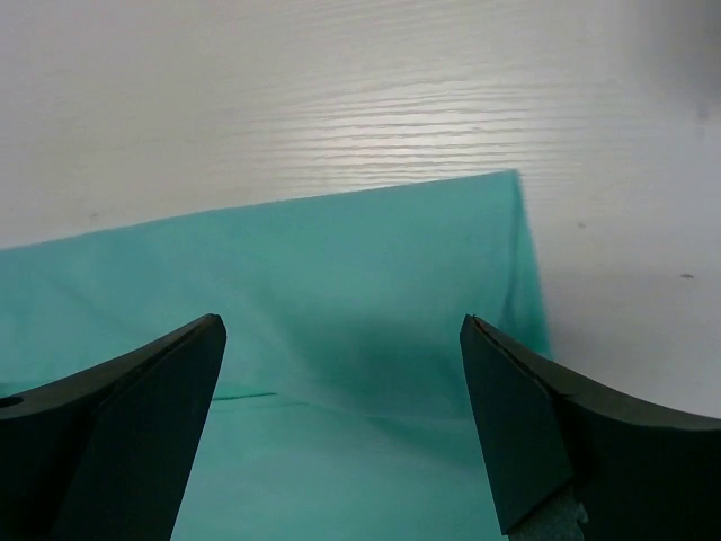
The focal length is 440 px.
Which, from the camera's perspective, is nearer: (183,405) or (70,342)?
(183,405)

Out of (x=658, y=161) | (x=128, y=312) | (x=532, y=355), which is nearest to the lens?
(x=532, y=355)

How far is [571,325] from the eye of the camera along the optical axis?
21.5cm

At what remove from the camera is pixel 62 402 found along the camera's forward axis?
0.245ft

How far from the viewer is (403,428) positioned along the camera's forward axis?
242mm

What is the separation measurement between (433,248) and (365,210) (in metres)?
0.040

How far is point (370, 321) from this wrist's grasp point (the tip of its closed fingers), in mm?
90

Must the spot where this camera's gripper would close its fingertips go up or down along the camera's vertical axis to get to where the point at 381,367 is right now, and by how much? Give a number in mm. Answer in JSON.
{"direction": "down", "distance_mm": 33}

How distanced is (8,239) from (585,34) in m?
0.358

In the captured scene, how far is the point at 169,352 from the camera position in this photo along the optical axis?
108mm

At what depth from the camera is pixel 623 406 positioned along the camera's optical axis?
0.249ft

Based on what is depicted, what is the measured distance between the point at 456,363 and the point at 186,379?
0.149 metres

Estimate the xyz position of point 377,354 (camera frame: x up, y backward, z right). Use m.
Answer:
(-0.042, -0.240, 0.009)

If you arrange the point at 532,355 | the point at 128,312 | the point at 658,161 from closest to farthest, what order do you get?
the point at 532,355, the point at 658,161, the point at 128,312

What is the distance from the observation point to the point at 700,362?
0.204m

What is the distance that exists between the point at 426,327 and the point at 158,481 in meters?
0.155

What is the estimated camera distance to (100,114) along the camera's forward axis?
0.261 metres

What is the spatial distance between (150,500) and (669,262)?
0.224 meters

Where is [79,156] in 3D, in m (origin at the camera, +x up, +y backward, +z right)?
(0.074, -0.268, -0.173)

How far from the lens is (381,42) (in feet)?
0.716

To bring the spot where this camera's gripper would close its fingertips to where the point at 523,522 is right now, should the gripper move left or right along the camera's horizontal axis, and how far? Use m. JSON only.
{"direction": "right", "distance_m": 0.042}

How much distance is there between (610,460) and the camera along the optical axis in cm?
6.3

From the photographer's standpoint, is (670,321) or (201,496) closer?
(670,321)

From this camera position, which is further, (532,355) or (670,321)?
(670,321)

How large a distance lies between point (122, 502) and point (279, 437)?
0.182m

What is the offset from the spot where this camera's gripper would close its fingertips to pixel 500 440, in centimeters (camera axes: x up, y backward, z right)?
(-2.4, 3.9, 4.2)

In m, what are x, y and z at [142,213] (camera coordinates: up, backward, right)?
(0.038, -0.263, -0.131)
